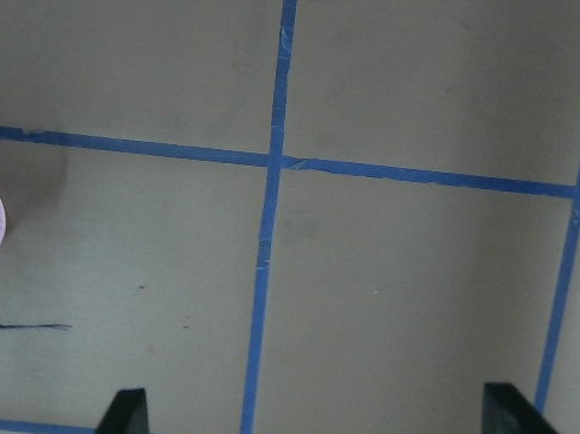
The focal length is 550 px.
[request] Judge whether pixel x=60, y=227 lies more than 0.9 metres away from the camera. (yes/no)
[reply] no
